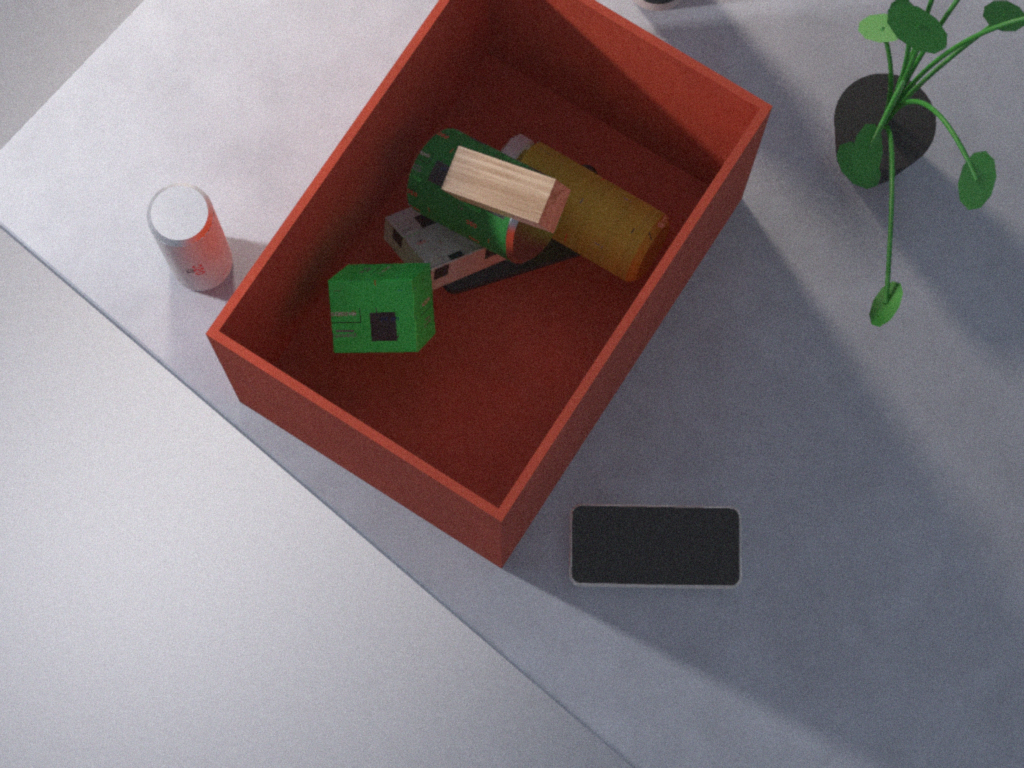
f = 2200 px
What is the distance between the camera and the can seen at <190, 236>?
approximately 173 centimetres
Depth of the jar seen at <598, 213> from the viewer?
approximately 178 centimetres
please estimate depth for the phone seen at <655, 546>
approximately 180 centimetres
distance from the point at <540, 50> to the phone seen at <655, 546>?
approximately 42 centimetres
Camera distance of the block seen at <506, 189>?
approximately 168 centimetres
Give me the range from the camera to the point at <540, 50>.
approximately 183 centimetres
